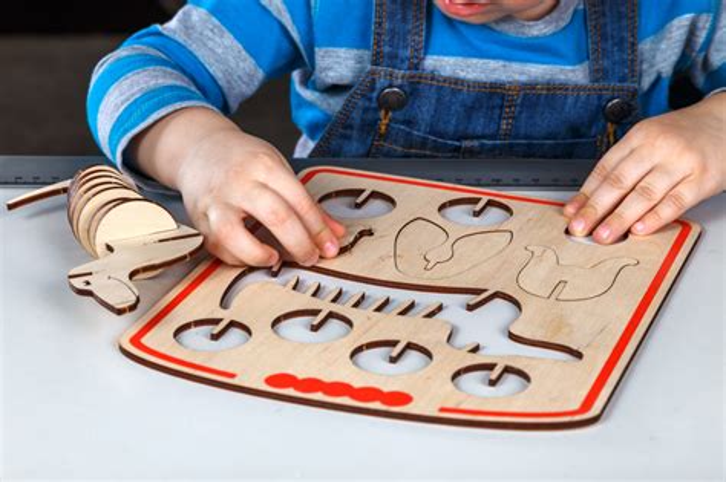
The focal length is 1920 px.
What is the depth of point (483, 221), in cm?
122.3
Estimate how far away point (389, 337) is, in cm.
107.5
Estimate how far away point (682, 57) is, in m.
1.492
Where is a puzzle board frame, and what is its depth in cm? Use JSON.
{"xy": [446, 410], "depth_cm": 100.8}
